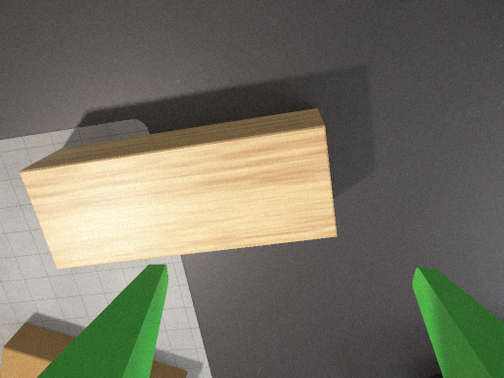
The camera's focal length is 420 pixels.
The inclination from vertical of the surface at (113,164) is 90°.
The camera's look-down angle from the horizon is 68°.
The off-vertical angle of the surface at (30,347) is 0°.
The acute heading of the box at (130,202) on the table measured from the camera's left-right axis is 10°.
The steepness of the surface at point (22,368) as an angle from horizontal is 0°.
